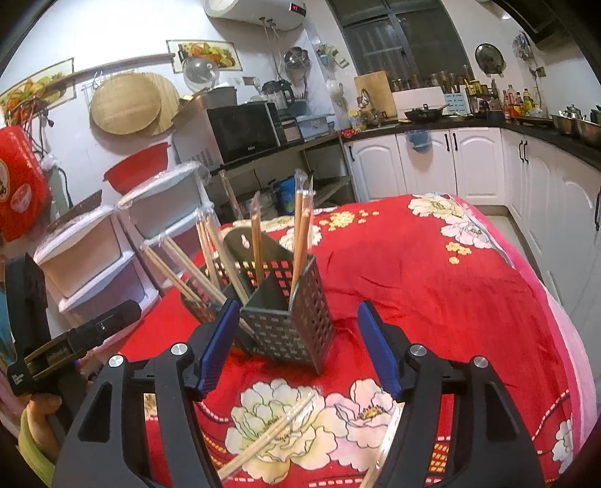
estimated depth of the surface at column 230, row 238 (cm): 28.2
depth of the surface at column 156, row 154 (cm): 66.0
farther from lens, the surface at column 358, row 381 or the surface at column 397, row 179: surface at column 397, row 179
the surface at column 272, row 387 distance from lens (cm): 23.6
